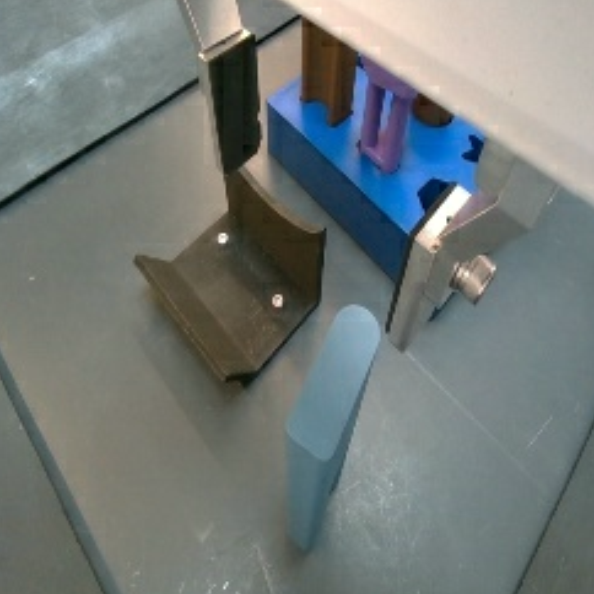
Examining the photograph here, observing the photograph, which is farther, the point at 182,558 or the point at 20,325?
the point at 20,325

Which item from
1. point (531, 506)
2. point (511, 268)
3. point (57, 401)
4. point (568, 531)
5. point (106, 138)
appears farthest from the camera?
point (106, 138)

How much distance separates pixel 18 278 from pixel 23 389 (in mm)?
92

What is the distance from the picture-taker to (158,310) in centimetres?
33.9

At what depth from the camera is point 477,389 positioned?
0.31 meters

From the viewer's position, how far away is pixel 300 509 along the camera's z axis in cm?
19.1

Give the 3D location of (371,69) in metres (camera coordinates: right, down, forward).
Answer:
(0.059, -0.133, 0.300)

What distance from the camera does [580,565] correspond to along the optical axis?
0.763 ft

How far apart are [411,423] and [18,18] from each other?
0.48 metres

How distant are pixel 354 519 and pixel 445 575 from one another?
0.211 ft

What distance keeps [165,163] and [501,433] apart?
0.38m

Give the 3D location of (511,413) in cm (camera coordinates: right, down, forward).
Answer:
(17.1, 7.0, 30.2)

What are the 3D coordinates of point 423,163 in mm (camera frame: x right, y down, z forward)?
(117, -93, 354)

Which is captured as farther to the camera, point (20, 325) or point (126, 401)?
point (20, 325)

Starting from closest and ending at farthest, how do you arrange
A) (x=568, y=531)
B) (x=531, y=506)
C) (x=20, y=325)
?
1. (x=568, y=531)
2. (x=531, y=506)
3. (x=20, y=325)

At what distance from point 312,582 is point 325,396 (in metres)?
0.15

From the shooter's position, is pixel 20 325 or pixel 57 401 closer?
pixel 57 401

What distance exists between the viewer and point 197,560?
254mm

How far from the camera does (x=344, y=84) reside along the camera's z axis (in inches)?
13.99

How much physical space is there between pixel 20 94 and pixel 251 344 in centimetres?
32.2

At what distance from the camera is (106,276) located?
355mm

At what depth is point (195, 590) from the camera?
246 mm

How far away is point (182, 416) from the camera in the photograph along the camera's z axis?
29.8cm
